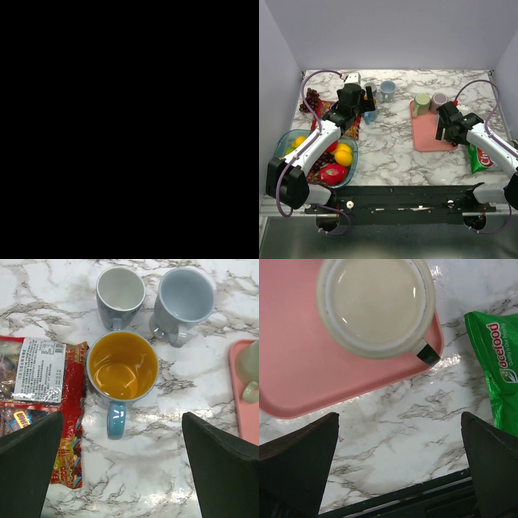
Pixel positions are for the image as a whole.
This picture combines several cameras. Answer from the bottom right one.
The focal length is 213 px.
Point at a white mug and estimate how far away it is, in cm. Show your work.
Pixel: (375, 305)
Edge pixels: (318, 312), (434, 312)
Apparent size = 434 - 318 = 116 px
True size ≈ 7.9 cm
Distance from the camera = focal length × true size / apparent size = 213 × 7.9 / 116 = 14.5 cm
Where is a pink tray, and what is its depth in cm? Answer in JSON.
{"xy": [283, 356], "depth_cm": 22.8}
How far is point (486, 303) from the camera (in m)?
0.235
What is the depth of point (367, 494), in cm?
30.8
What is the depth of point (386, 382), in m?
0.248
